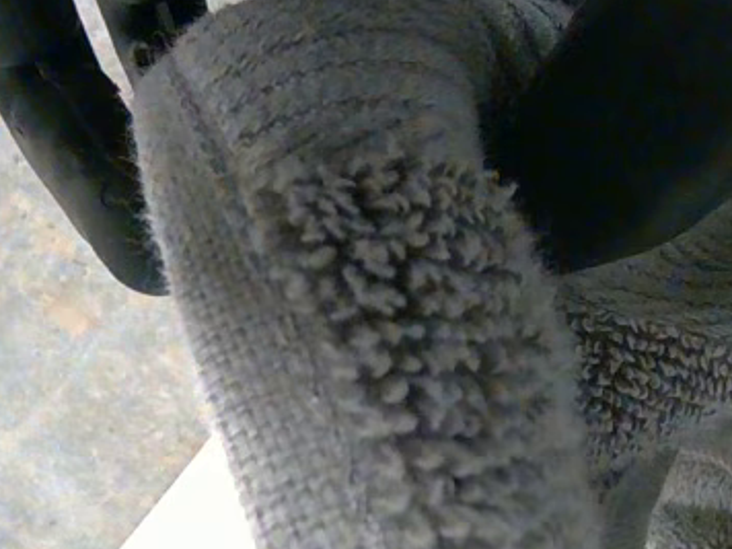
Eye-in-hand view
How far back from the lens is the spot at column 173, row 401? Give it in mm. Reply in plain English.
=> Depth: 657 millimeters.
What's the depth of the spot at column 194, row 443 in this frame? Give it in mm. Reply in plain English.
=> Close to 664 millimeters.
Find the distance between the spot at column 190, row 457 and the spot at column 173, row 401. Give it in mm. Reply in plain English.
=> My estimate is 49 millimeters.
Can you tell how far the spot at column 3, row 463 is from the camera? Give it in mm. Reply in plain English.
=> 619 millimeters.
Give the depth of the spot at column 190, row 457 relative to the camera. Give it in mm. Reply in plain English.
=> I'd estimate 663 millimeters.
